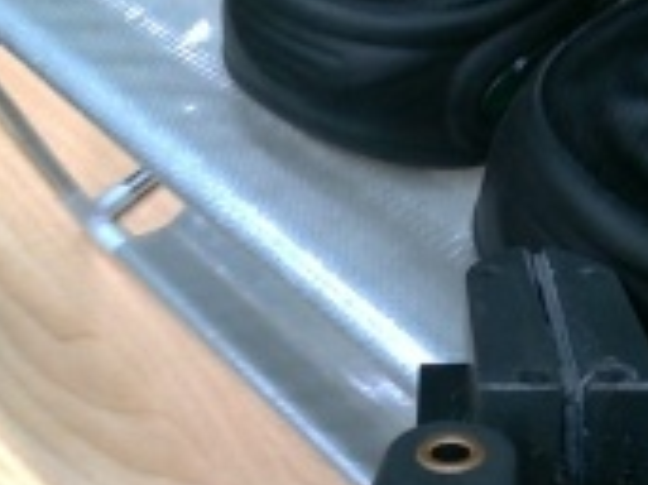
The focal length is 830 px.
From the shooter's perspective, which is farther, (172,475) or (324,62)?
(172,475)

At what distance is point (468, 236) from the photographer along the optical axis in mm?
139

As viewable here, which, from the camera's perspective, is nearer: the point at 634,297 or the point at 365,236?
the point at 634,297

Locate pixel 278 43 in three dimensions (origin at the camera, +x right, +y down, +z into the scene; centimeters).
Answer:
(-0.7, -3.5, 14.9)

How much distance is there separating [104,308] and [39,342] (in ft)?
0.100

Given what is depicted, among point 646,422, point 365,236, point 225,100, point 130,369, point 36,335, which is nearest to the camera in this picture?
point 646,422

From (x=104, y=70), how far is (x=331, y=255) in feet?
0.233

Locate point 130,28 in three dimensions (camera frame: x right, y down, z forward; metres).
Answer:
(-0.041, -0.047, 0.190)

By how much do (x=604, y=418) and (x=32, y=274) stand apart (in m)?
0.374

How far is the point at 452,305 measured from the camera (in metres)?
0.128

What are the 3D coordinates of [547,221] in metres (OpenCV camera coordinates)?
(0.027, -0.002, 0.096)

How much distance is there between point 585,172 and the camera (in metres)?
0.091

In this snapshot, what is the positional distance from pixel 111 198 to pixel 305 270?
29.4 cm

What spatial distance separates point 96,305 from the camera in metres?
0.392

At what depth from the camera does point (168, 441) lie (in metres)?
0.343

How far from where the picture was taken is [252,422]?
33.8 centimetres

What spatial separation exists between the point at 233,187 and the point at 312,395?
198mm

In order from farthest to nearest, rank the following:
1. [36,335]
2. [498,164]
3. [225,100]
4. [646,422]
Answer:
[36,335], [225,100], [498,164], [646,422]

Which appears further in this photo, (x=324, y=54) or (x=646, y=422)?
(x=324, y=54)

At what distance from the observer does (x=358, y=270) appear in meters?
0.137

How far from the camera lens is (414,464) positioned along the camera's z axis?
67 mm

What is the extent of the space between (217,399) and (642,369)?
0.288 meters

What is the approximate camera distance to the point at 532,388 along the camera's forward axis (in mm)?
75
